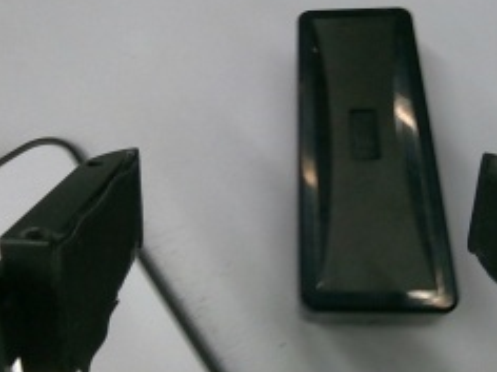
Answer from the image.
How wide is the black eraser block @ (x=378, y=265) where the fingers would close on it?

In reality, the black eraser block @ (x=378, y=265) is 4.8 cm wide.

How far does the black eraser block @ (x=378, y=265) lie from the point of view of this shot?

The black eraser block @ (x=378, y=265) sits 14.6 cm from the camera.

